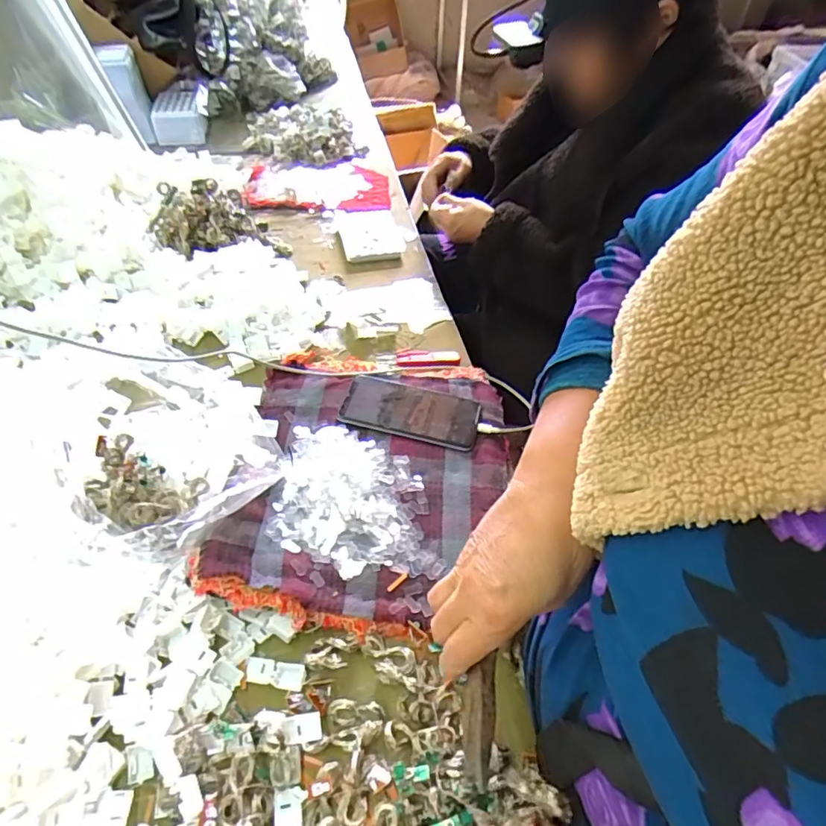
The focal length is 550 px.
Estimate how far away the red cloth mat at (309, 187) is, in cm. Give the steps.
Edges: (244, 188), (390, 187)
Actual size across the line of sight ≈ 27.9 cm
Size in the image = √((390 − 244)² + (188 − 187)²) = 146 px
Depth = focal length × actual size ÷ size in the image = 550 × 27.9 ÷ 146 = 105.1 cm
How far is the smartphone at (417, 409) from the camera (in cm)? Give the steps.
Edges: (343, 401), (477, 432)
Actual size across the line of sight ≈ 16.2 cm
Size in the image = √((477 − 343)² + (432 − 401)²) = 138 px
Depth = focal length × actual size ÷ size in the image = 550 × 16.2 ÷ 138 = 64.6 cm
